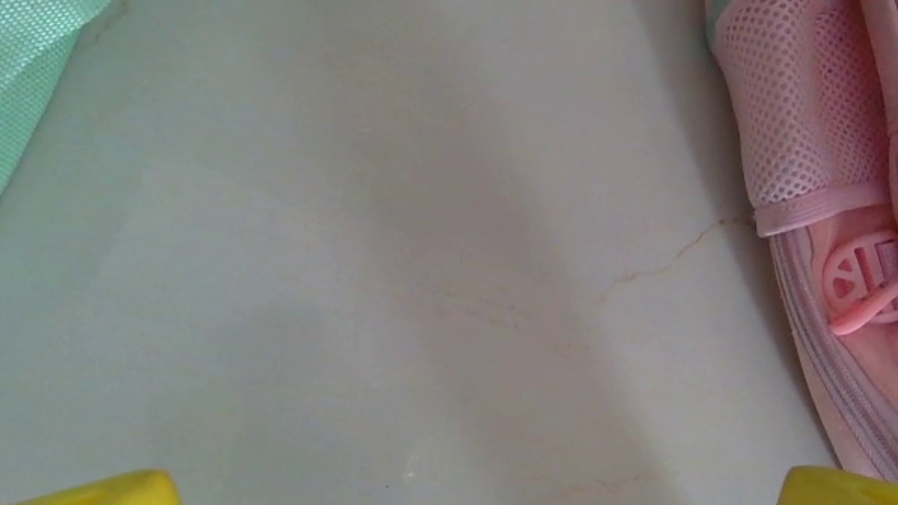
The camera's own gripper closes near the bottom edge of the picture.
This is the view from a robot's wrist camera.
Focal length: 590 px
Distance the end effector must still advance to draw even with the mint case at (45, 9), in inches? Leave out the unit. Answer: 3.0
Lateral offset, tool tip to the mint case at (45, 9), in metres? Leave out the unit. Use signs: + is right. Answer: -0.098
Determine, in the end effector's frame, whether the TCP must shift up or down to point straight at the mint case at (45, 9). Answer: up
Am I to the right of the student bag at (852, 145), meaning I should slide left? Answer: no
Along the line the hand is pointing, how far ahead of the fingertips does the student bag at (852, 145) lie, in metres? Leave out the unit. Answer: 0.154
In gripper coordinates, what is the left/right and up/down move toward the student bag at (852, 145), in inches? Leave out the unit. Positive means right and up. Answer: (5.6, 0.8)
